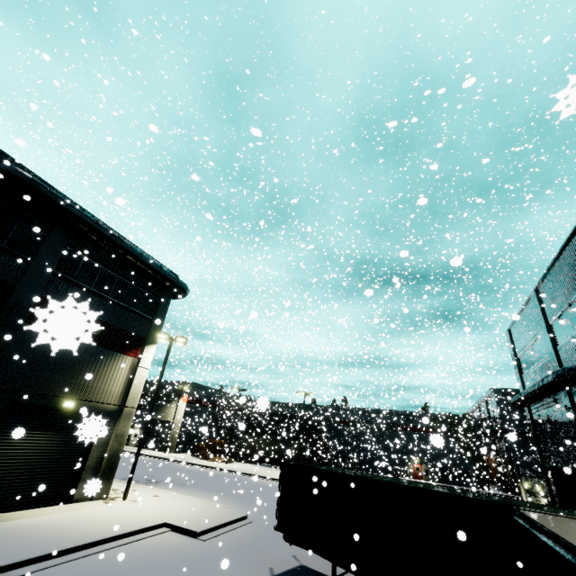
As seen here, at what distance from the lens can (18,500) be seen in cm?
1355

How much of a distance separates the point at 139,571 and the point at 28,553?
12.0ft

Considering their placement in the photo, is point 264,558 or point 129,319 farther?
point 129,319

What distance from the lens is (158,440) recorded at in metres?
47.7

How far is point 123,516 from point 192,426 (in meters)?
38.4

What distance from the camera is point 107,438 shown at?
17266mm

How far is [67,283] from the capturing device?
52.5 ft

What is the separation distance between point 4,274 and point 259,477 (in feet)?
102

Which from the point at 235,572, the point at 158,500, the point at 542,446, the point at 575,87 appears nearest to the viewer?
the point at 575,87

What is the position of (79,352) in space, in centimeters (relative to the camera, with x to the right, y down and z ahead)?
(-1177, 363, 1627)

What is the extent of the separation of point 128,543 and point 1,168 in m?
17.1

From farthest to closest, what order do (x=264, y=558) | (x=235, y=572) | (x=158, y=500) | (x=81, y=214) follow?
(x=158, y=500), (x=81, y=214), (x=264, y=558), (x=235, y=572)

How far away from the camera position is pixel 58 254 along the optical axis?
15523 mm

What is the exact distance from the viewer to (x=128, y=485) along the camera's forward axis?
1717cm

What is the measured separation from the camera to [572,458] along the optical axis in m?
16.5

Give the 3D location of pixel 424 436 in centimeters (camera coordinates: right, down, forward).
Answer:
(2453, 2680, 5181)

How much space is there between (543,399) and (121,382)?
27.4 meters

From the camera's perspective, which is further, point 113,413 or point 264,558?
point 113,413

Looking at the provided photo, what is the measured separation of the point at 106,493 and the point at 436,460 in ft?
171

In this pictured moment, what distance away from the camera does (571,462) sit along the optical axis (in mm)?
17328

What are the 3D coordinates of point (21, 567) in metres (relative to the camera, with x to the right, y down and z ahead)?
(-8.34, 8.73, 9.00)

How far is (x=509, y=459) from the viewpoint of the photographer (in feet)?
151

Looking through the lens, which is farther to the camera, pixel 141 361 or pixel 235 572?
pixel 141 361
